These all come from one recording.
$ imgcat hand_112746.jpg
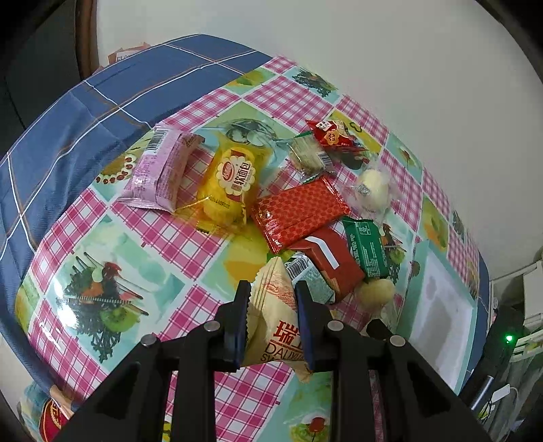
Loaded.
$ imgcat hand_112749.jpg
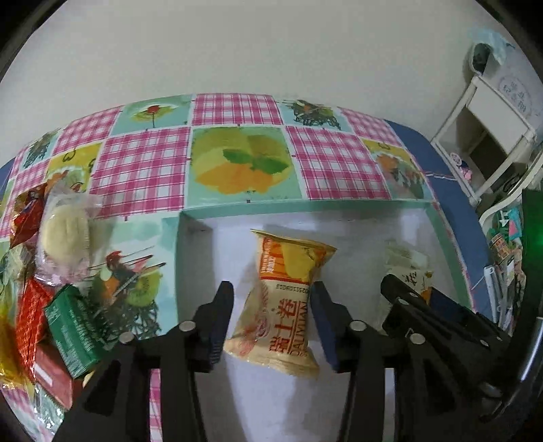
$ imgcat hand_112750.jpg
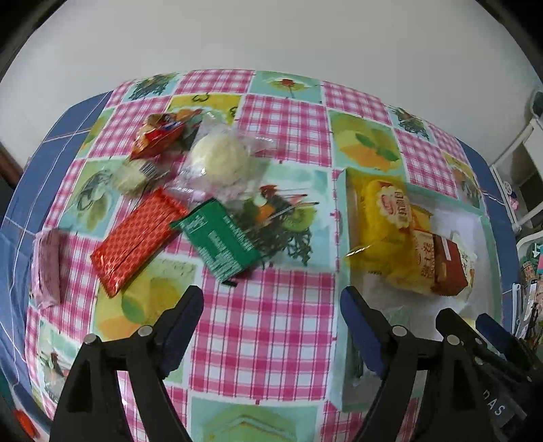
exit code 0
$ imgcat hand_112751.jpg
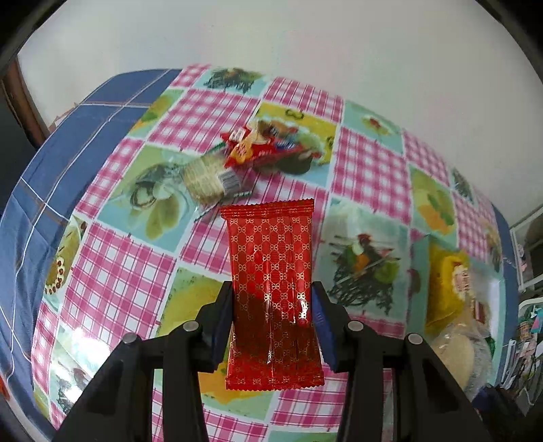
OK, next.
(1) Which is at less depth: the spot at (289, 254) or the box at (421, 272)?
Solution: The spot at (289, 254).
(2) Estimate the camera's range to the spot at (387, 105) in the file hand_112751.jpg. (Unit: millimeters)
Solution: 279 mm.
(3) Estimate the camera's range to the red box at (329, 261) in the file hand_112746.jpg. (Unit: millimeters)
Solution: 198 mm.
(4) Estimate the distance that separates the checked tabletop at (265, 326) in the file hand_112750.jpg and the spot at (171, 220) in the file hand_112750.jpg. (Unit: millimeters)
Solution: 131 mm.
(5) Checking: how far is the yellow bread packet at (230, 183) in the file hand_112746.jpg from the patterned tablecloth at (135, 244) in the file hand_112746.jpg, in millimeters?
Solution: 108 mm.
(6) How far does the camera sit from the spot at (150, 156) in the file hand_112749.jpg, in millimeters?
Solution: 196 mm.
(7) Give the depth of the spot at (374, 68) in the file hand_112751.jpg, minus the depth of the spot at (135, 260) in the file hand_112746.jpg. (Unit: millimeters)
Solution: 68 mm.
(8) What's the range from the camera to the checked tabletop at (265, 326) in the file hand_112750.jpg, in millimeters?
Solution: 167 mm.
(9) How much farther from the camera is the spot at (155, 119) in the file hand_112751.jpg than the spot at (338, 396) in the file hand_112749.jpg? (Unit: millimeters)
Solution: 113 mm.
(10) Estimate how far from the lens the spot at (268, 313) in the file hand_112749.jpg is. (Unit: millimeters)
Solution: 116 mm.
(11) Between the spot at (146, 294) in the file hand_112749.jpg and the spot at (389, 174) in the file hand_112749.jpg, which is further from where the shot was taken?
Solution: The spot at (389, 174) in the file hand_112749.jpg.
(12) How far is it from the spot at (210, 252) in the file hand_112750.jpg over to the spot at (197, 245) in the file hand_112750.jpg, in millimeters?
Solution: 14 mm.
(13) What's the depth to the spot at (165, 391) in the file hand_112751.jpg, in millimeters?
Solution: 42 mm.
